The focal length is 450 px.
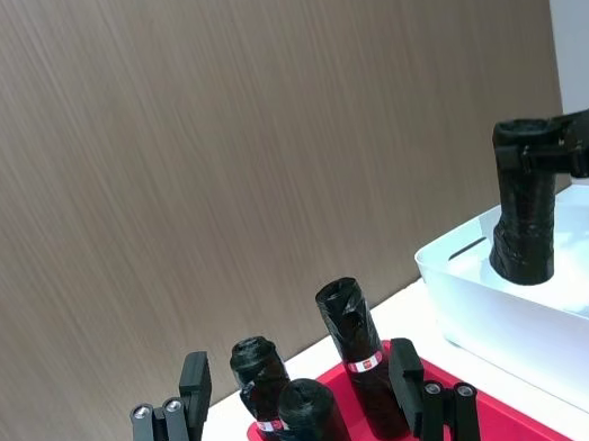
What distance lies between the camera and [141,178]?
49.5 cm

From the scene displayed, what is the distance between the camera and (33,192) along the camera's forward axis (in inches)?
17.55

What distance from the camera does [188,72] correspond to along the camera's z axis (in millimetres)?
503

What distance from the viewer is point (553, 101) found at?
0.797 m

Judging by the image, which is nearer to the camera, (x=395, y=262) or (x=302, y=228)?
(x=302, y=228)

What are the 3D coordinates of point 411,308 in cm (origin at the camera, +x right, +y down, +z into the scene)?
(16.9, 12.8, 64.7)

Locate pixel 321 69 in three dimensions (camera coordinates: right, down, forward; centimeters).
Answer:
(3.5, -19.8, 57.9)

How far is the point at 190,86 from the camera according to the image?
507 millimetres

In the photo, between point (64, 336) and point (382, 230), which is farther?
point (382, 230)

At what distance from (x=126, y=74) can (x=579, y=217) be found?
55.0 centimetres

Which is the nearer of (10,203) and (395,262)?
(10,203)

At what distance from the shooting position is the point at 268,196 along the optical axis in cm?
57.1

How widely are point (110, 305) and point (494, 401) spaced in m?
0.394

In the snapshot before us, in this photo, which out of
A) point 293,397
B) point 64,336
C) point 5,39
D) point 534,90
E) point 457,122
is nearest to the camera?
point 293,397

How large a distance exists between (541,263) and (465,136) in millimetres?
349

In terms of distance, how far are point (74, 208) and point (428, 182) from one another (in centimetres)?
49.9

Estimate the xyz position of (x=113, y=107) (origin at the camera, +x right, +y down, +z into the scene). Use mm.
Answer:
(-197, -123, 472)

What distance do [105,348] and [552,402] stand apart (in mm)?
467

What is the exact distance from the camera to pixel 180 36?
1.621 ft

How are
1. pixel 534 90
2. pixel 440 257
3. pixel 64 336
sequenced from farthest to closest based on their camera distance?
pixel 534 90
pixel 440 257
pixel 64 336

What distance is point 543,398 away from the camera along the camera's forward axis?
0.440 metres

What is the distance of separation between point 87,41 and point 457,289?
47.1cm

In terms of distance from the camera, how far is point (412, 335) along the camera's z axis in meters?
0.590
